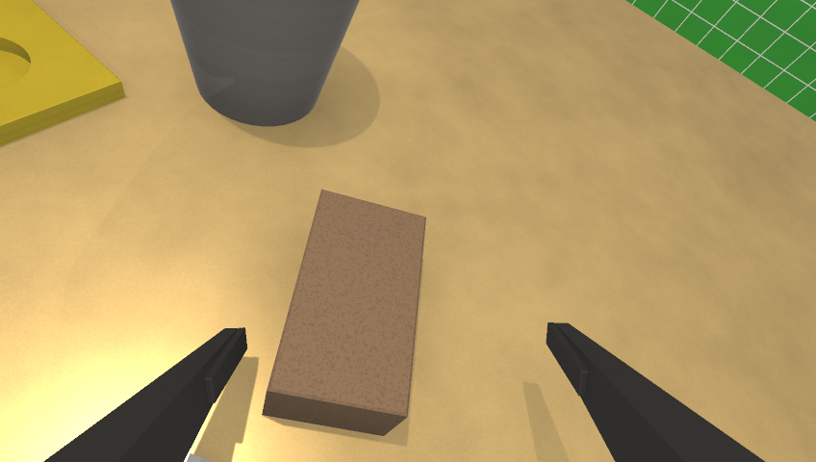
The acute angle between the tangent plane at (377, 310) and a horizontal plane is 0 degrees.
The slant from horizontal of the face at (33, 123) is 90 degrees.
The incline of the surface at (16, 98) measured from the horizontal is 0 degrees.
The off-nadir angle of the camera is 38 degrees.
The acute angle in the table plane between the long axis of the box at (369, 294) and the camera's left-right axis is 84 degrees.
